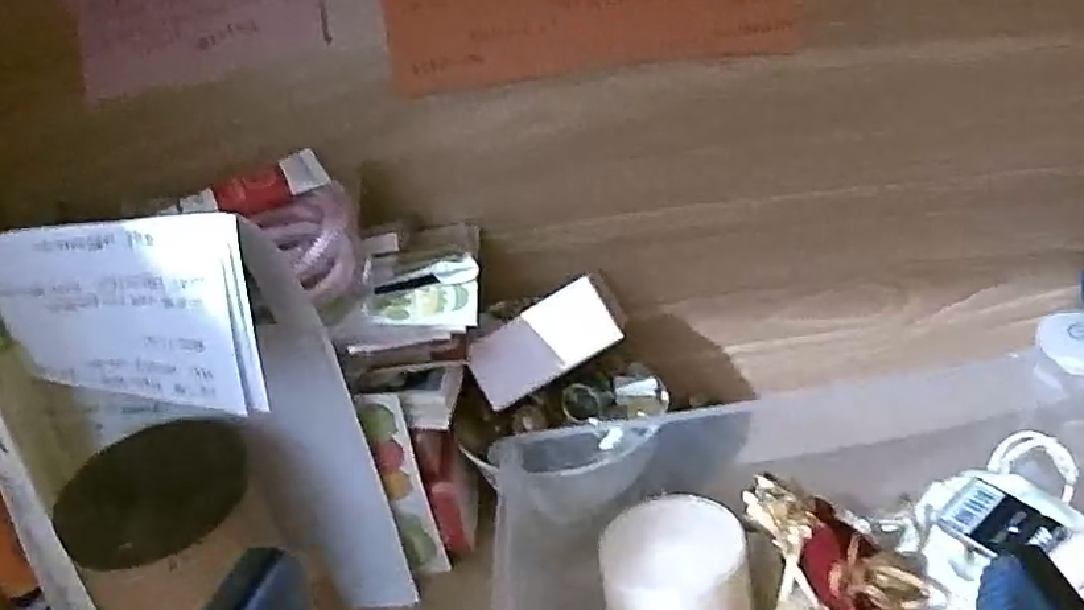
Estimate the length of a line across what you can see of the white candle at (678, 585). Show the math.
Real span ≈ 5.2 cm
Edges: (604, 595), (751, 576)
Apparent span = √((751 - 604)² + (595 - 576)²) = 148 px
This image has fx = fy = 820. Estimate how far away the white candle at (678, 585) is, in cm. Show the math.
Depth = focal length × real span / apparent span = 820 × 5.2 / 148 = 28.8 cm
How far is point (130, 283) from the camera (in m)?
0.244
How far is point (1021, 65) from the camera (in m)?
0.419
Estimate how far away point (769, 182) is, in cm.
43.5
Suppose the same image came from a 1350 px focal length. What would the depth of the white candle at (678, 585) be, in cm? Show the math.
Depth = focal length × real span / apparent span = 1350 × 5.2 / 148 = 47.4 cm
